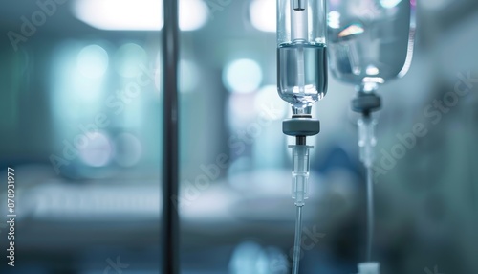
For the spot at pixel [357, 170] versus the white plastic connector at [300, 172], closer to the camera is the white plastic connector at [300, 172].
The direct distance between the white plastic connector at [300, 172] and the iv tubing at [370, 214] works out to 9.7 cm.
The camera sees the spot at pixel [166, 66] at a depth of 29.5 cm.
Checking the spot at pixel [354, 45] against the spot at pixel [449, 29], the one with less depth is the spot at pixel [354, 45].
